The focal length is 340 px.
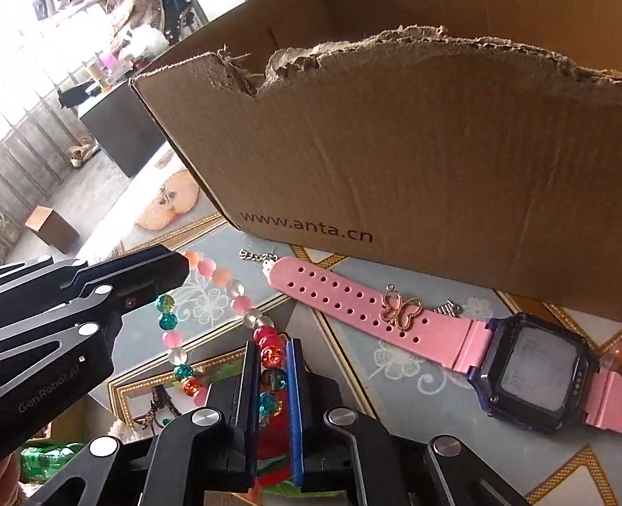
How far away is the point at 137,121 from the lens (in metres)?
1.21

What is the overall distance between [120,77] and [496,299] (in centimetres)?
156.8

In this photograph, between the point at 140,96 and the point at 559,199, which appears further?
the point at 140,96

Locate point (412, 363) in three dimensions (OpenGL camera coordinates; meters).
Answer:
(0.041, -0.042, -0.122)

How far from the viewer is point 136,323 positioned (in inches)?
6.84

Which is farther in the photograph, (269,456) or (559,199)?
(269,456)

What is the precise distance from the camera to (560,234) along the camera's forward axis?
0.08 meters

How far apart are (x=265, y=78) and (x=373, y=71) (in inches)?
1.22

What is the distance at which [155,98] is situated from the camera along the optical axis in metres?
0.11

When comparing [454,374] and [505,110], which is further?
[454,374]

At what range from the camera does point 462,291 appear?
0.13 meters

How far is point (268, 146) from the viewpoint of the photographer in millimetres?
107

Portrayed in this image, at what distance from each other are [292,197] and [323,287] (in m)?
0.04

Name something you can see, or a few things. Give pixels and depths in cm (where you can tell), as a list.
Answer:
- pink watch [526,365]
- small butterfly charm [400,313]: 13.2 cm

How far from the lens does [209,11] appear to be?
1.38 m

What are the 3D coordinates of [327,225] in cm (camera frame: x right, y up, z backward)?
(0.7, 1.1, -13.5)

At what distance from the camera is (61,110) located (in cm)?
159.4

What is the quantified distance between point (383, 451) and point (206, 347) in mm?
111
